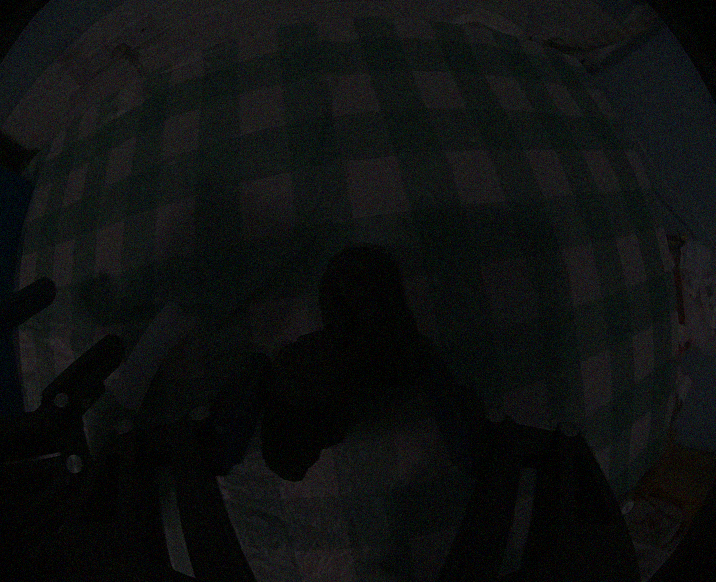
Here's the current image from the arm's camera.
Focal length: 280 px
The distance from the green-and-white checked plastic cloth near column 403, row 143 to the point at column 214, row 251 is 123 millimetres.
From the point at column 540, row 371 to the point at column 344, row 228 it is 135 millimetres.
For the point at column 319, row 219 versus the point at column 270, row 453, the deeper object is the point at column 319, row 219.
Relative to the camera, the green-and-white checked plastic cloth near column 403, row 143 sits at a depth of 142 millimetres.
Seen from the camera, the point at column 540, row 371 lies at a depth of 121 millimetres.
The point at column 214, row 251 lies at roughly 138 millimetres from the camera.
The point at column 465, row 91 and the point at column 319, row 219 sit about 141 millimetres from each other.
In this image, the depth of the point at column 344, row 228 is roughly 138 millimetres.
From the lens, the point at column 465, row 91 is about 143 millimetres away.
